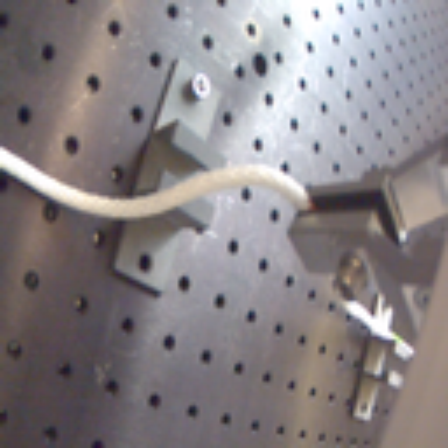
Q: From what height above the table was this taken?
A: 0.171 meters
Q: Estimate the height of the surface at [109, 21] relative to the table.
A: 0.000 meters
